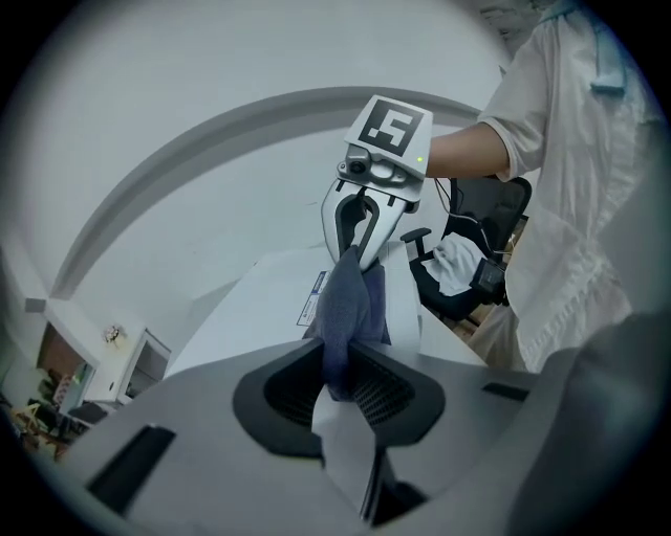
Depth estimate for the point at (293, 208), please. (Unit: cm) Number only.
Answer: 77.9
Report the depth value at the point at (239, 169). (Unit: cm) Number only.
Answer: 60.1
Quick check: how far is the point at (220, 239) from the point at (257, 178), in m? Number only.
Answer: 0.360
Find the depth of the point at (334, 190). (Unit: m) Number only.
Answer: 0.183
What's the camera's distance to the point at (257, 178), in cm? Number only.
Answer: 65.2
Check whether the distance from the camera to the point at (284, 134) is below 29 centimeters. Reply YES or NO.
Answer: NO
